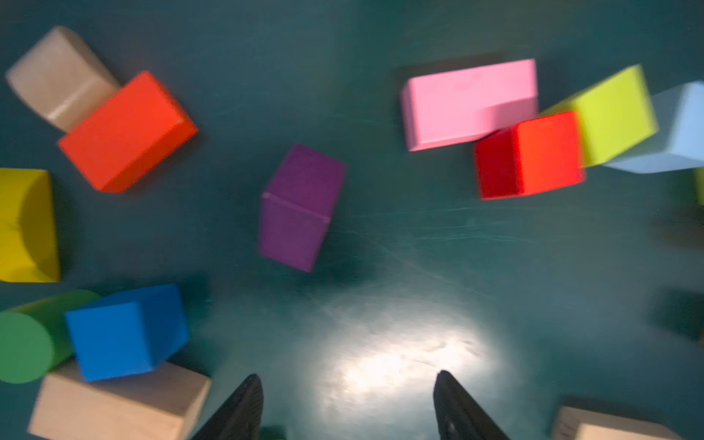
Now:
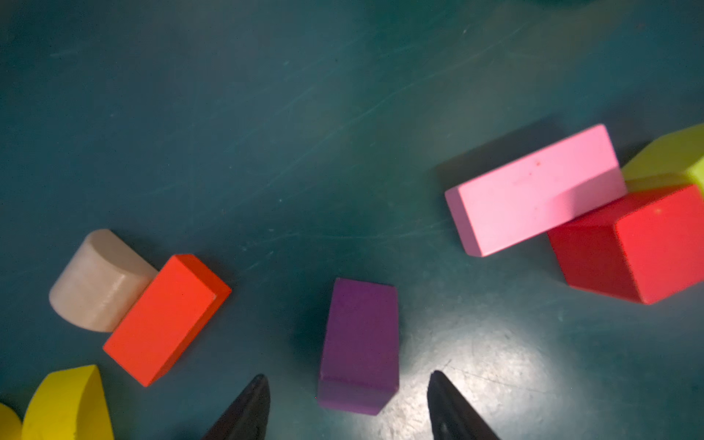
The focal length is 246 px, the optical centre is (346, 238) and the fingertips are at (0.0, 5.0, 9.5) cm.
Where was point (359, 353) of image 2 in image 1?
[304, 189]
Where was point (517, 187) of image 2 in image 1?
[457, 91]
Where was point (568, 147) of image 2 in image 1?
[502, 70]
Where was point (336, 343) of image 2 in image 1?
[285, 177]
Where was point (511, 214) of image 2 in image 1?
[448, 114]
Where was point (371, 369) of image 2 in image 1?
[313, 201]
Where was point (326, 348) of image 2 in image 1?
[276, 179]
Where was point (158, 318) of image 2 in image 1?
[121, 127]
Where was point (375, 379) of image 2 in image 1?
[313, 208]
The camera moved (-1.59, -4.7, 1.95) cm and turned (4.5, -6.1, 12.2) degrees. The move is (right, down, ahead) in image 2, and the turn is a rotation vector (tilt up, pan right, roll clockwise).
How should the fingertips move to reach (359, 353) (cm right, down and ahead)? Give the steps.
Match in image 1: (304, 189)
Lens distortion: small, but non-square pixels can throw off triangulation
Estimated depth ≈ 9.2 cm
Right of the camera ≈ 0.5 cm
Down from the camera ≈ 4.0 cm
Offset = (right, down, depth) − fingertips = (0.5, 4.0, 9.2) − (0.0, 5.0, 9.5) = (0.5, -1.0, -0.3) cm
Between the fingers? maybe
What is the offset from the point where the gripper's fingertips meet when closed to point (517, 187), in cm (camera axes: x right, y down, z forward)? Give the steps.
Match in image 1: (457, 91)
Lens distortion: small
Without the rotation = (457, 91) rotated by (-4.5, 6.1, -12.2) degrees = (451, 87)
Parallax in y = 87 − 187 = -100 px
Pixels from centre = 87 − 238 = -151 px
Depth = (focal length × move down − pixels from centre × move ahead) / parallax = (246 × (-4.7) − (-151) × 1.95) / (-100) = (-1156.2 − (-294.45)) / (-100) = -861.75 / (-100) = 8.6 cm
Right of the camera = (x − centre x) × depth / focal length = (517 − 346) × 8.6 / 246 = 6.0 cm
Down from the camera = (y − centre y) × depth / focal length = (187 − 238) × 8.6 / 246 = -1.8 cm
Offset = (right, down, depth) − fingertips = (6.0, -1.8, 8.6) − (0.0, 5.0, 9.5) = (6.0, -6.8, -0.9) cm
Between the fingers? no
